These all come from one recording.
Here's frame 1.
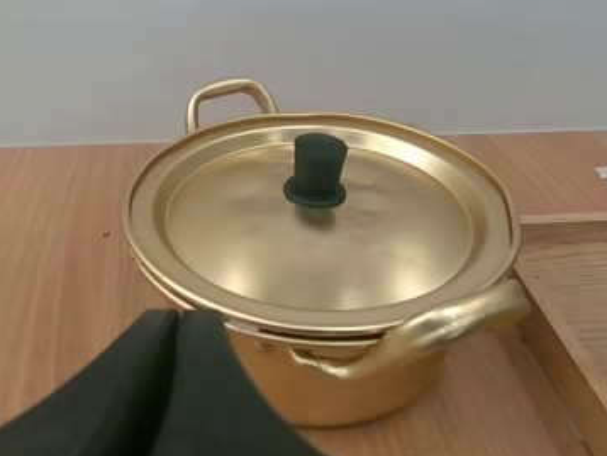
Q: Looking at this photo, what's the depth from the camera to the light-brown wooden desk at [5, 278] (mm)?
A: 353 millimeters
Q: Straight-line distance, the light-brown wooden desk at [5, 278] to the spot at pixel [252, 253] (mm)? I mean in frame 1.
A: 168 millimeters
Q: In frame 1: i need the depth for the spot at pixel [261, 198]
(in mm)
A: 290 millimeters
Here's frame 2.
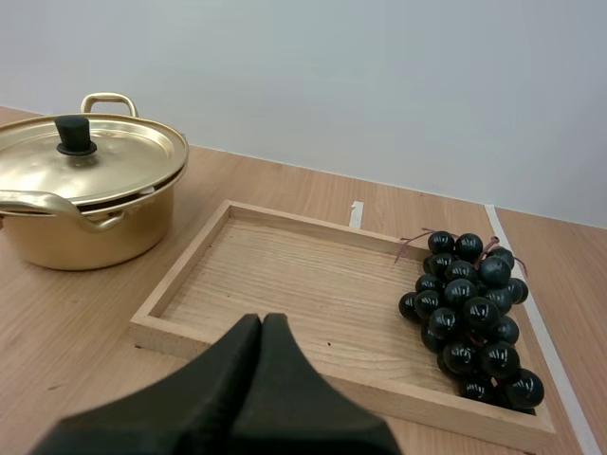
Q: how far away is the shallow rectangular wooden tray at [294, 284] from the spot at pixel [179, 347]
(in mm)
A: 101 millimeters
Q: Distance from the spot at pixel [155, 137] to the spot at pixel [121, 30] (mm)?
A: 190 millimeters
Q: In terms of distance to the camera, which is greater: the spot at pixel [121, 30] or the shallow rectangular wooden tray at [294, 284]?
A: The spot at pixel [121, 30]
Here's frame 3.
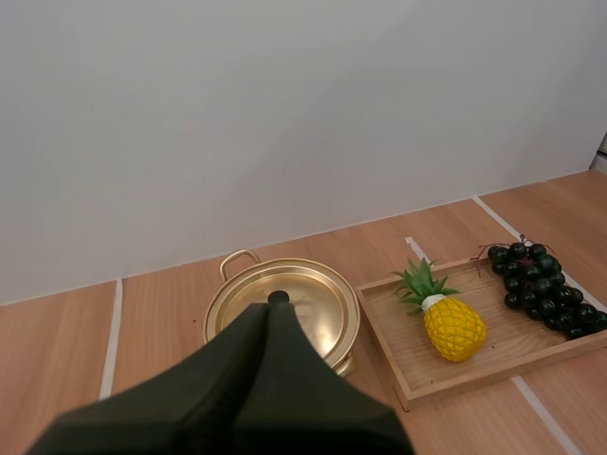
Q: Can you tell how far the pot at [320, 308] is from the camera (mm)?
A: 409 millimeters
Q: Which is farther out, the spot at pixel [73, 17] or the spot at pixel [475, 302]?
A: The spot at pixel [475, 302]
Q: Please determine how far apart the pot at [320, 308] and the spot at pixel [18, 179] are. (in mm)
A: 389 millimeters
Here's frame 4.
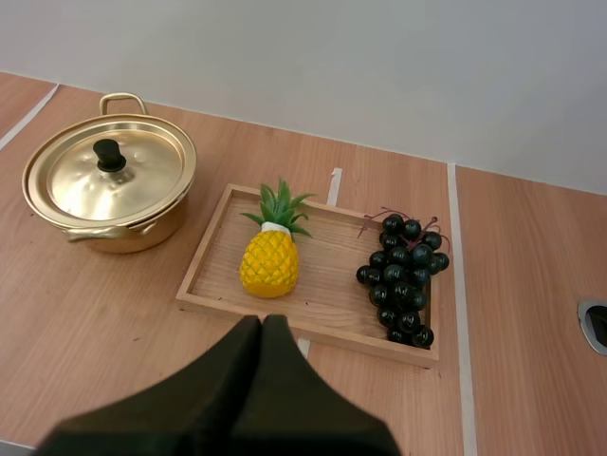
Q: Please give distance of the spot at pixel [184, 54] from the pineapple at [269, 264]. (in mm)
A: 334 millimeters
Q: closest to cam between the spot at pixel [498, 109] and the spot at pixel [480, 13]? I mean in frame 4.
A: The spot at pixel [480, 13]
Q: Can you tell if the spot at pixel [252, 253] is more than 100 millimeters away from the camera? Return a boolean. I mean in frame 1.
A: True
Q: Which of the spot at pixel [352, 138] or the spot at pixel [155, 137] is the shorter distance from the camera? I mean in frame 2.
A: The spot at pixel [155, 137]
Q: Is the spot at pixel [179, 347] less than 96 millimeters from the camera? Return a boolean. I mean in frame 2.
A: False
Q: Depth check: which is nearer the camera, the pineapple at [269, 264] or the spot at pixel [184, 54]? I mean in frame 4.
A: The pineapple at [269, 264]
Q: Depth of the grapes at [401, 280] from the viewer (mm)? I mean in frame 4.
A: 359 millimeters
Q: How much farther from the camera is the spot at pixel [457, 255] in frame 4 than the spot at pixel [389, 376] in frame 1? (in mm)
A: 194 millimeters
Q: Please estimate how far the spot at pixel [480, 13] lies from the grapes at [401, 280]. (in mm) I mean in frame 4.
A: 293 millimeters
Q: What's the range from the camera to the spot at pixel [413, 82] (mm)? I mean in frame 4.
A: 463 millimeters
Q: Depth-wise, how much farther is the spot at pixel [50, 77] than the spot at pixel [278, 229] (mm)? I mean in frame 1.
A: 175 millimeters
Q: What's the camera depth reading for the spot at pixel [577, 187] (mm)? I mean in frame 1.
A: 463 millimeters
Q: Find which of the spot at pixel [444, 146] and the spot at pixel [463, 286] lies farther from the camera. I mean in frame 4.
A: The spot at pixel [444, 146]
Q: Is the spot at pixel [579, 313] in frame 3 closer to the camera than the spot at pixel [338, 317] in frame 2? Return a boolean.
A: False
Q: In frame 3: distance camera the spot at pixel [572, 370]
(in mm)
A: 410 millimeters
